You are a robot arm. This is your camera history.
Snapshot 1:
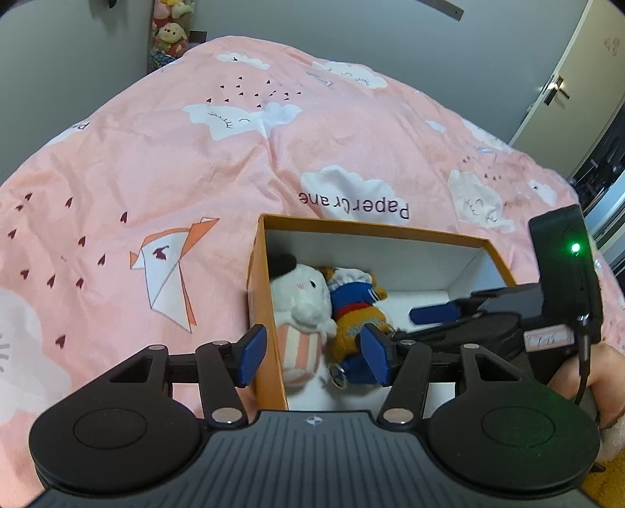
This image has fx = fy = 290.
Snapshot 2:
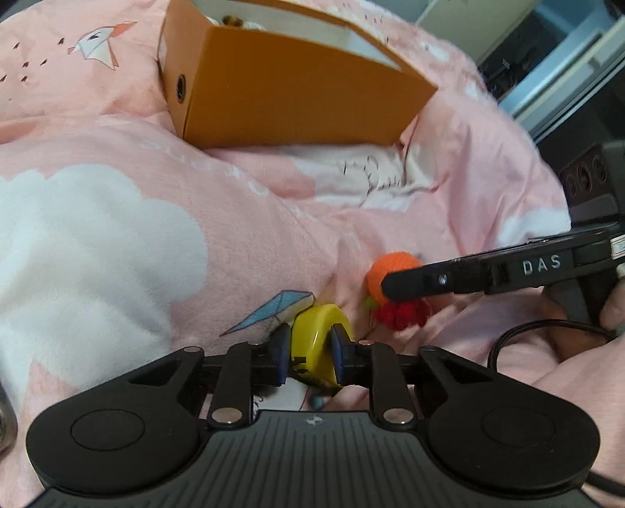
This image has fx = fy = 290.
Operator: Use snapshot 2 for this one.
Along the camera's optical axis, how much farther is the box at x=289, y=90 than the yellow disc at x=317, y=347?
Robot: about 3.1 inches
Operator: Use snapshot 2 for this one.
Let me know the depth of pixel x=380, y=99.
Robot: about 10.9 inches
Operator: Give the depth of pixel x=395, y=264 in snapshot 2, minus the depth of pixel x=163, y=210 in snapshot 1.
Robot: -5.4 inches
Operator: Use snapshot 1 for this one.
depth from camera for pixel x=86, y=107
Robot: about 41.0 inches
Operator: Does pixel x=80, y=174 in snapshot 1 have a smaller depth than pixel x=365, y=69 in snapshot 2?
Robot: no
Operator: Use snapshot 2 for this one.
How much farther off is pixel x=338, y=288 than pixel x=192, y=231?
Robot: about 3.0 inches
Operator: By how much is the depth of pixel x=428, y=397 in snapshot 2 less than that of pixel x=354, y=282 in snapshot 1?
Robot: 8.7 inches
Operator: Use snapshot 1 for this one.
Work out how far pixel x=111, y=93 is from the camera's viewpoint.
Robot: about 47.3 inches
